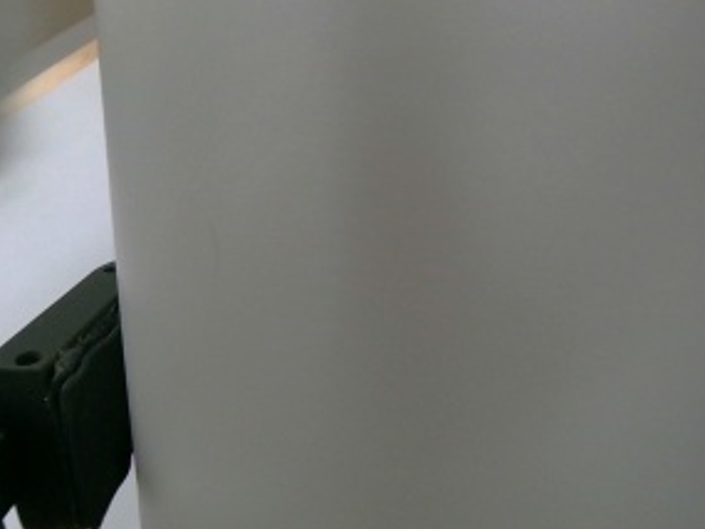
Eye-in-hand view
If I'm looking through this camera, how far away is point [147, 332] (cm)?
about 6.6 cm
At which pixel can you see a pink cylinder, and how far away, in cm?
I'd need a view that shows the pink cylinder, and this one doesn't.
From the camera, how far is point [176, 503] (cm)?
about 7.1 cm
